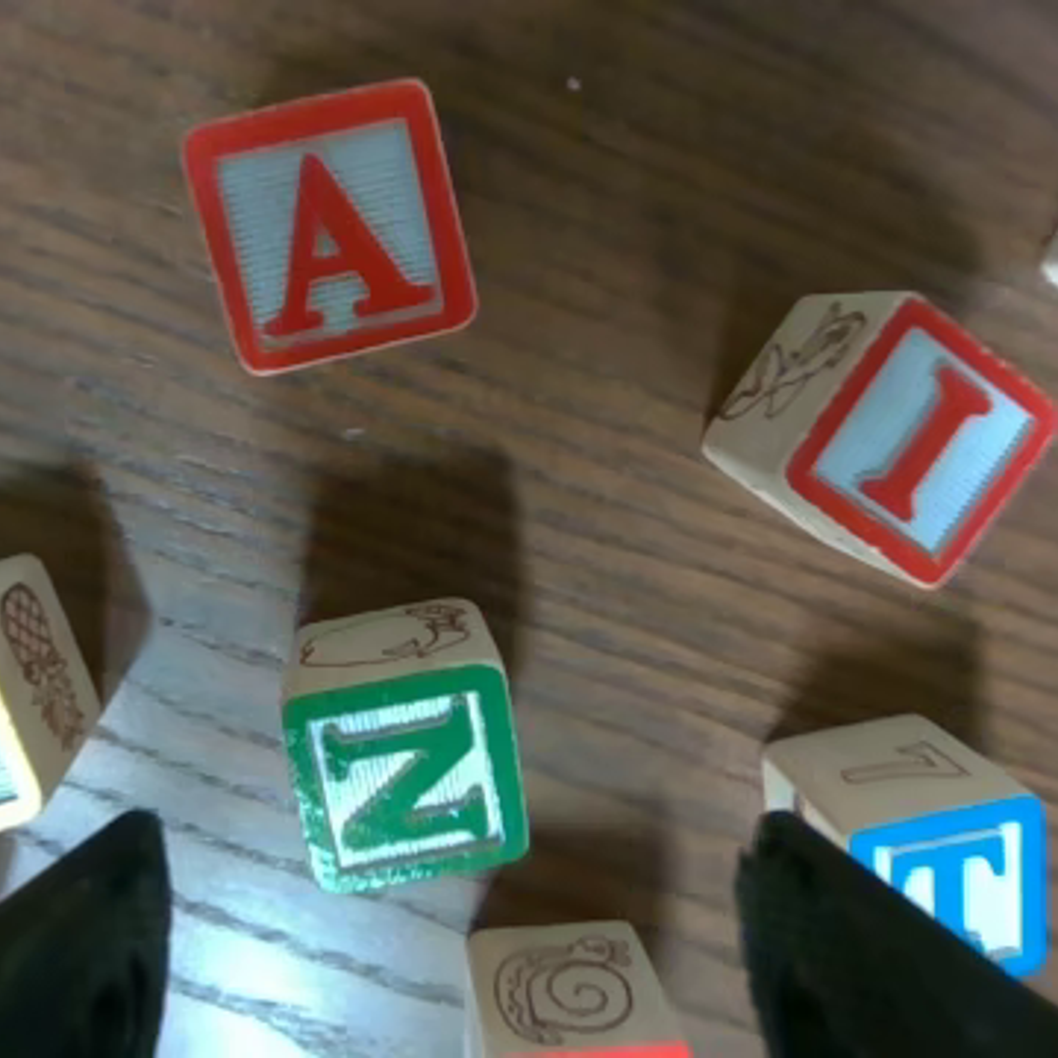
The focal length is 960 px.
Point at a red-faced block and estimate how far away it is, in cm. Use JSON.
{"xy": [318, 186], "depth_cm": 11.0}
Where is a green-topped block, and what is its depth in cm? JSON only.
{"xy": [398, 703], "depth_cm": 12.4}
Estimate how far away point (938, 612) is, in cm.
16.3
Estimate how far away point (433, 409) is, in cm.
14.7
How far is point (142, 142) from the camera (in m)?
0.135
